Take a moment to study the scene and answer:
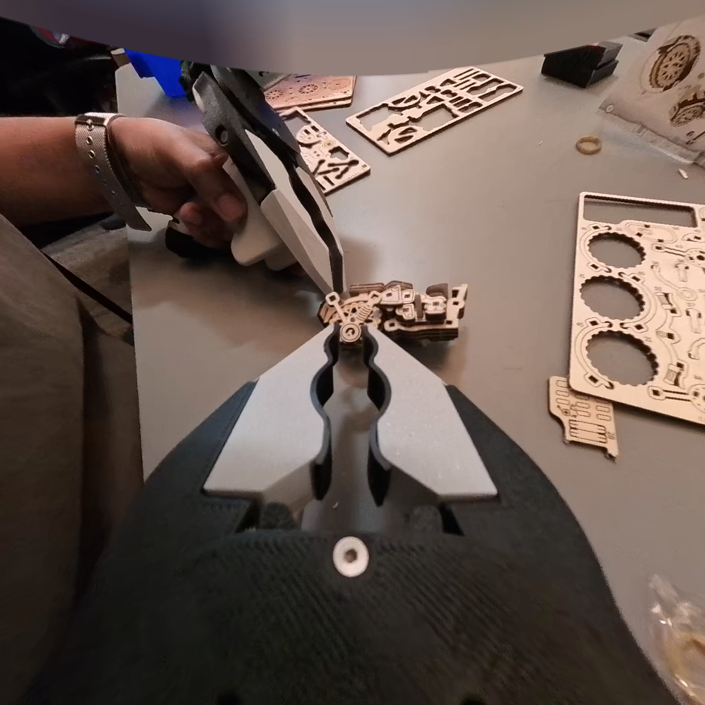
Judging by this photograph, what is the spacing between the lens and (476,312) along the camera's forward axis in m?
0.192

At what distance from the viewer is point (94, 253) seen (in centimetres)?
146.2

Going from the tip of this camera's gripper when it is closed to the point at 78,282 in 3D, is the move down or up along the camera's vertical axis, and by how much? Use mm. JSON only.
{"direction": "up", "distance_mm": 195}

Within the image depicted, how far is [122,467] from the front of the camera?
0.176 metres

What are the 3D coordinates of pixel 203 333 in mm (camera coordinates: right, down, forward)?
(-109, -14, 216)

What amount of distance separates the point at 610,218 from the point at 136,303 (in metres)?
0.366

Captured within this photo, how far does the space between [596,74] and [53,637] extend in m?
0.559

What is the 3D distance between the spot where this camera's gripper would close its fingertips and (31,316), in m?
0.183

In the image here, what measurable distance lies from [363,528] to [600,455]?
121 mm

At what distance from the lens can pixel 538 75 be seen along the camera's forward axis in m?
0.318

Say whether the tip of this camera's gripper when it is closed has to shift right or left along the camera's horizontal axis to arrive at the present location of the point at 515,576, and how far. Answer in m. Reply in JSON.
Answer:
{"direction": "right", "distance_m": 0.026}

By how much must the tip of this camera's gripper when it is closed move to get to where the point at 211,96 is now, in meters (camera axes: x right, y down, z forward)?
(-0.077, -0.124, 0.008)

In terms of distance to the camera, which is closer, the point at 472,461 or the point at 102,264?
the point at 472,461

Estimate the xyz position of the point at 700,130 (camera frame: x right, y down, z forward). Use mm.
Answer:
(253, -162, 215)

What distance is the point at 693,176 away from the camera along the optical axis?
220mm

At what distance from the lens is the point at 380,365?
0.103 m

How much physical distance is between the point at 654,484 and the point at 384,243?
0.209 m

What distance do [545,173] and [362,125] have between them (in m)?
0.189

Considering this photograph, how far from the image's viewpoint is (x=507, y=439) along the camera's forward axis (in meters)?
0.076

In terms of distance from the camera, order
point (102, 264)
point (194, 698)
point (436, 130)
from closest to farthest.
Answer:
point (194, 698) < point (436, 130) < point (102, 264)

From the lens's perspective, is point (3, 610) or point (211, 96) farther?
point (211, 96)

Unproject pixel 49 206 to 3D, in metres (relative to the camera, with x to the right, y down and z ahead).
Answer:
(-0.249, -0.120, 0.243)

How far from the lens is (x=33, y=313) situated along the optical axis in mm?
171

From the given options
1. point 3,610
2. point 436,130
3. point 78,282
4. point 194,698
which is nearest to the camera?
point 194,698

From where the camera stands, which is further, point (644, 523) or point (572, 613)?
point (644, 523)

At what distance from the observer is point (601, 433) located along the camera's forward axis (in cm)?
14.6

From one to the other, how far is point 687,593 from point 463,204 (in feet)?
0.829
